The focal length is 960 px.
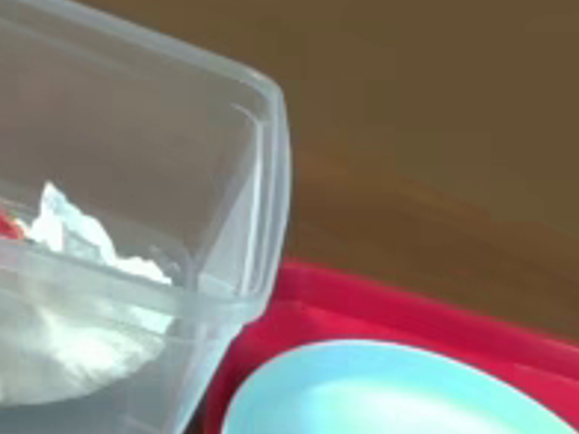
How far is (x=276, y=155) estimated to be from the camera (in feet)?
1.133

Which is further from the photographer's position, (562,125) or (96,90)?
(562,125)

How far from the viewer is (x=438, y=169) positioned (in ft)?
2.090

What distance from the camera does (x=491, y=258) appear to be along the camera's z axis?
593 millimetres

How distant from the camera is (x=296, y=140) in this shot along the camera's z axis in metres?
0.625

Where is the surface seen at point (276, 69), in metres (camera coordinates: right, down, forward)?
(-0.006, -0.090, 0.606)

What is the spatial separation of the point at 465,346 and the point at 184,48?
20.2cm

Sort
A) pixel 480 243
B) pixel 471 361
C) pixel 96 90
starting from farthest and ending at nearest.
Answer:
1. pixel 480 243
2. pixel 471 361
3. pixel 96 90

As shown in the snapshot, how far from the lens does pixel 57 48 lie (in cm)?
40.4

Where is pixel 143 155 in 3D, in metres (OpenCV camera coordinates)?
(-0.062, -0.026, 0.427)

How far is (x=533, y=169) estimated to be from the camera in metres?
0.637

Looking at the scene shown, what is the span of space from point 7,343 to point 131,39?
0.467 feet

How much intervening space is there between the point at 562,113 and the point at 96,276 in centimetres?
43.7

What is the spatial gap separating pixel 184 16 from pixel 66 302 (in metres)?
0.345

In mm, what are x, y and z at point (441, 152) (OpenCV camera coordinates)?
(102, -42, 631)

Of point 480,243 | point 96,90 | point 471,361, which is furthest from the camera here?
point 480,243

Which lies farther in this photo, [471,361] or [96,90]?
[471,361]

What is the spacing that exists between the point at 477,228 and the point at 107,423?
34.7 cm

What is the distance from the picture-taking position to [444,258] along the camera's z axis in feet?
1.865

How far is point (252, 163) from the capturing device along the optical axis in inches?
14.65

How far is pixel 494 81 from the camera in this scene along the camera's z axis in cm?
60.8

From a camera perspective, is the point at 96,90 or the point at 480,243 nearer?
the point at 96,90

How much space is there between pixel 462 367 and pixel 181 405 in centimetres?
15.8
